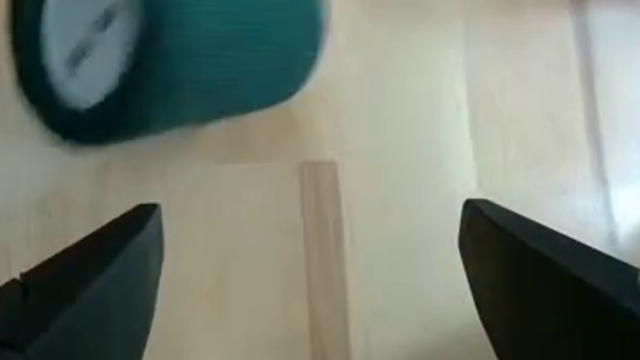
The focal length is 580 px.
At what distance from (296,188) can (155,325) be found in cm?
5.1

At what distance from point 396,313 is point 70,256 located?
10.8 centimetres

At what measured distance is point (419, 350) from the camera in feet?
0.554

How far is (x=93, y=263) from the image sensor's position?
7.7 cm

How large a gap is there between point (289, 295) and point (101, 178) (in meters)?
0.058

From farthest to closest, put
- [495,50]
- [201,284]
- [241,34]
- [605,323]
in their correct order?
[495,50] → [201,284] → [241,34] → [605,323]

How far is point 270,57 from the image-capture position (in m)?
0.124

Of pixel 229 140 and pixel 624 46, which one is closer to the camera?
pixel 229 140

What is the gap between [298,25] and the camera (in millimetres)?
129

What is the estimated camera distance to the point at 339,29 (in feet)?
0.546

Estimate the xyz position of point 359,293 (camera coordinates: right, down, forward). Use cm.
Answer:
(1.0, 3.1, 16.4)

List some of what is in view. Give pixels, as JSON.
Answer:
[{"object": "dark green tape roll", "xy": [169, 7]}]

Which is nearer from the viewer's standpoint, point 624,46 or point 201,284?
point 201,284

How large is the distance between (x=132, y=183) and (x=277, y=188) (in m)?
0.039

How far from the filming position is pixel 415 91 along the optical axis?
0.570 feet

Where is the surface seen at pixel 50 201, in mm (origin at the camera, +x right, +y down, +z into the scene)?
(-66, 5, 137)

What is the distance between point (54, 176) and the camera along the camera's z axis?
13.8cm

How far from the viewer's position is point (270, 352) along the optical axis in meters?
0.154
